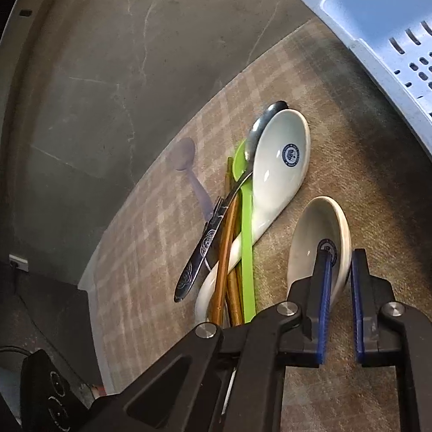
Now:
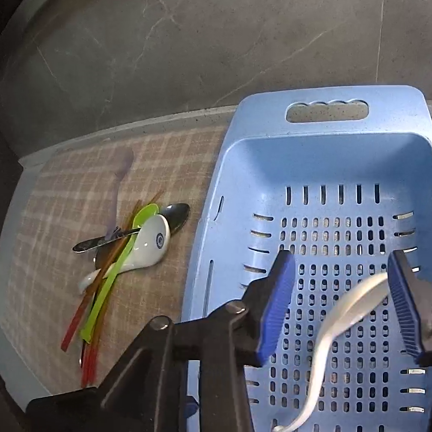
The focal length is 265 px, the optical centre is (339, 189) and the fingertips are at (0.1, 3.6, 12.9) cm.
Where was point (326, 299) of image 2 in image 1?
out of view
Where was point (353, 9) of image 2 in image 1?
out of view
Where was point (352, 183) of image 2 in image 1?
out of view
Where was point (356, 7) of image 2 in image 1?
out of view
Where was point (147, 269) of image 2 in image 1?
[287, 211]
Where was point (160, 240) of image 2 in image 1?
[291, 153]
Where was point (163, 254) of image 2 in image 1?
[306, 168]
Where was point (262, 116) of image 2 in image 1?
out of view
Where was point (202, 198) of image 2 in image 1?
[313, 87]
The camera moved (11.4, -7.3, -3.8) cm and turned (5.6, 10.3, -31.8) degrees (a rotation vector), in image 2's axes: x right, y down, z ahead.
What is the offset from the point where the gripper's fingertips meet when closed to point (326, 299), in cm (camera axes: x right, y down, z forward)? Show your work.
Same point in image 1: out of view, so can't triangulate
Estimated depth ≈ 20.5 cm
Right of the camera ≈ -1.1 cm
Down from the camera ≈ 9.1 cm
From the fingertips = (right, down, depth) - fingertips = (-1.1, 9.1, 20.5) - (0.1, 3.6, 12.9) = (-1.2, 5.5, 7.6) cm
Between the fingers? no
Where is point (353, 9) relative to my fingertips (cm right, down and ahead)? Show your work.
Same point in image 1: out of view, so can't triangulate
Estimated depth ≈ 24.3 cm
Right of the camera ≈ 1.6 cm
Down from the camera ≈ -19.9 cm
From the fingertips = (right, down, depth) - fingertips = (1.6, -19.9, 24.3) - (0.1, 3.6, 12.9) = (1.5, -23.5, 11.4) cm
Between the fingers? no
